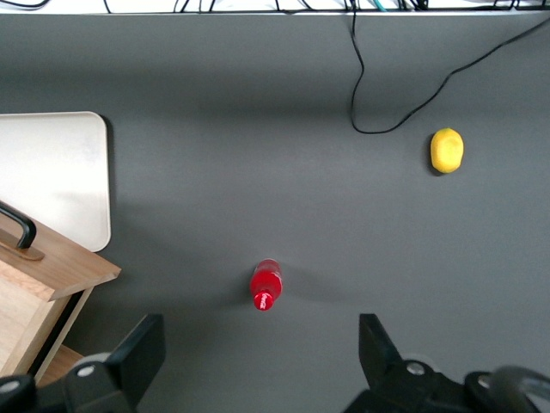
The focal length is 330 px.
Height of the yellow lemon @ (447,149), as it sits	0.044 m
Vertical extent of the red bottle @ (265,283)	0.188 m
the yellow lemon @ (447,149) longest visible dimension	0.081 m
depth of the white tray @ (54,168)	0.636 m
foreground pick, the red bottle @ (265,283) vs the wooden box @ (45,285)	the wooden box
